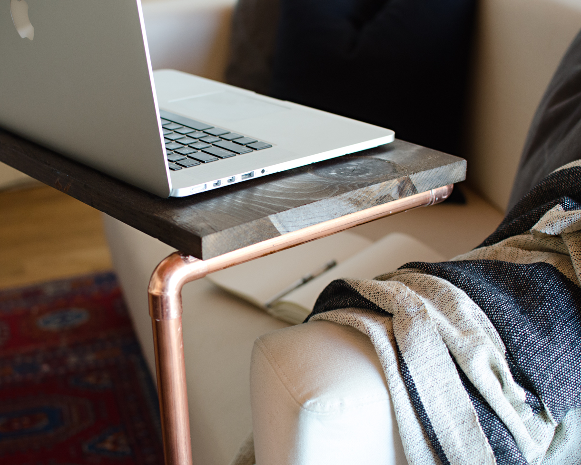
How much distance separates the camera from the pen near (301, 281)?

The pen near (301, 281) is at a depth of 102.8 cm.

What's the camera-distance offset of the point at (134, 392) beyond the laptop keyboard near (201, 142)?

The additional distance from the camera to the point at (134, 392), beyond the laptop keyboard near (201, 142), is 58.1 cm.

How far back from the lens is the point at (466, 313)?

The z-distance from the camera to the point at (466, 313) is 69.8 cm.

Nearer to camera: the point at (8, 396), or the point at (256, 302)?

Measured from the camera, the closer of the point at (8, 396) and the point at (256, 302) is the point at (256, 302).

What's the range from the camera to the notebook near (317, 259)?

Looking through the camera, the notebook near (317, 259) is about 108.1 cm away.

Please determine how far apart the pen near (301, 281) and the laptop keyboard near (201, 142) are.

Measured point to point, the pen near (301, 281) and the laptop keyboard near (201, 142) are 30.8 cm apart.

